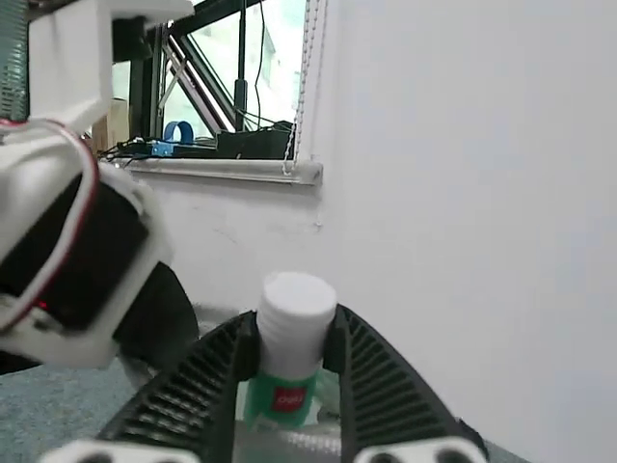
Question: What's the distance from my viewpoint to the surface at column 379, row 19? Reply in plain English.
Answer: Looking through the camera, the surface at column 379, row 19 is about 50.1 centimetres away.

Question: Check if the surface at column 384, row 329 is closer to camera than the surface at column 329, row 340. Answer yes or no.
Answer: no

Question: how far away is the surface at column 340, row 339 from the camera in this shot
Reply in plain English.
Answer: The depth of the surface at column 340, row 339 is 11.5 centimetres.

